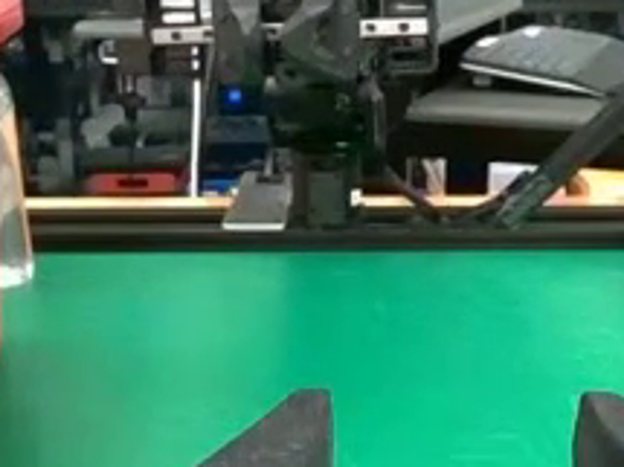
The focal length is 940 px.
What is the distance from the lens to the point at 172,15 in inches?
23.87

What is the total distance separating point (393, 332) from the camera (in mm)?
605

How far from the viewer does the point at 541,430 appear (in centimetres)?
47.7

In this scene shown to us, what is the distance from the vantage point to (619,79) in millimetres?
1071

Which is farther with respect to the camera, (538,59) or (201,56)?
(538,59)

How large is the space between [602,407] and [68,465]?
1.297 feet

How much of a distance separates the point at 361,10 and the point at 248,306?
210mm

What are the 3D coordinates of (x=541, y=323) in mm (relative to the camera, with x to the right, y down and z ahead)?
(151, 60, 613)

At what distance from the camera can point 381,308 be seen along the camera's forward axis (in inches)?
25.15

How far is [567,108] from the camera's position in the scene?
1.00 metres

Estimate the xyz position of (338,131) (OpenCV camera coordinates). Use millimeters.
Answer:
(21, -78, 737)

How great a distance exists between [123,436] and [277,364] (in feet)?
0.37

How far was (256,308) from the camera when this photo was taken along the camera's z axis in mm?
641

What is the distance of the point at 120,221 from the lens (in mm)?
812

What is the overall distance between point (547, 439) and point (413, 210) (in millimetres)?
353

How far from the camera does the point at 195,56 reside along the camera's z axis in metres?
0.61

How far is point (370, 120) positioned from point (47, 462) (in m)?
0.37

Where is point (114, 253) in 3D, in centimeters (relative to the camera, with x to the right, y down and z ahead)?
(-15.8, 1.7, 76.1)

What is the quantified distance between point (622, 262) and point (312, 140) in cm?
26.2

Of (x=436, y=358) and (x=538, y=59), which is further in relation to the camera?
(x=538, y=59)
